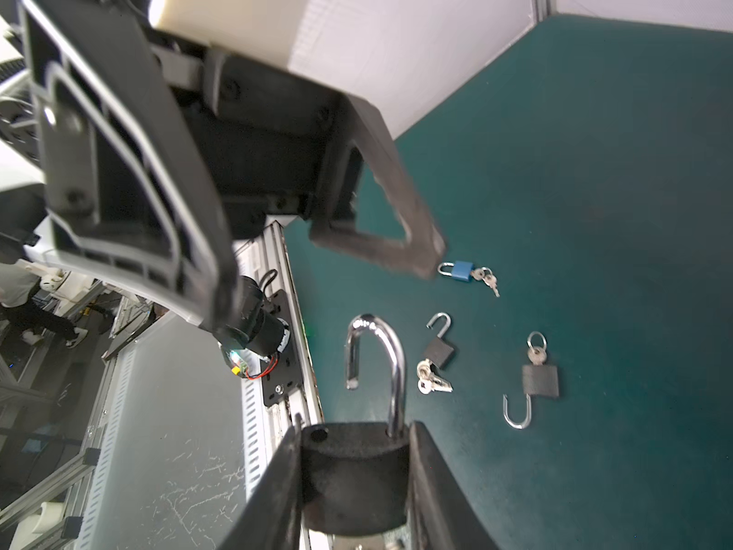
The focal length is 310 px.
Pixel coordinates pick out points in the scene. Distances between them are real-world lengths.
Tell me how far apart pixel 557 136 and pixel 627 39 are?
0.22 metres

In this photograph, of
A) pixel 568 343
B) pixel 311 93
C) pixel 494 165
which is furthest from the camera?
pixel 494 165

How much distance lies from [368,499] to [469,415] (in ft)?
0.94

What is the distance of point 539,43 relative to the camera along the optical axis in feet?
2.01

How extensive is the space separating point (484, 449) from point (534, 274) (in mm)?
196

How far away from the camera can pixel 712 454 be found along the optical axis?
0.25 metres

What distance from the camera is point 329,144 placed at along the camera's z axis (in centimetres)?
14.2

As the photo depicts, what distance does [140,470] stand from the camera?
0.54 metres

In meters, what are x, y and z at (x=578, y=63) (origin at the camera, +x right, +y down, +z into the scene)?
(0.362, -0.341, 0.532)

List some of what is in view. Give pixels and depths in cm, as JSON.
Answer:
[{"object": "blue padlock", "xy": [462, 271], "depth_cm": 42.2}, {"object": "black padlock", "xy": [355, 471], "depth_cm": 8.7}, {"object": "green tabletop", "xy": [614, 190], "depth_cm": 38.8}]

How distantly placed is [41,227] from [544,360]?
55.9 cm

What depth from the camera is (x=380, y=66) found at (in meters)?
0.62

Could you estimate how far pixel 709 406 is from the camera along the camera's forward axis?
26.1 cm

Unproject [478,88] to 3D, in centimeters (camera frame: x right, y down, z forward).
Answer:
(22.8, -35.8, 63.2)

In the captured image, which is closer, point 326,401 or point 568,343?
point 568,343

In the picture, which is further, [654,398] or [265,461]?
[265,461]

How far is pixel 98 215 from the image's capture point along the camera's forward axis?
3.43 inches

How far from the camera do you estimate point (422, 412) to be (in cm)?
36.5
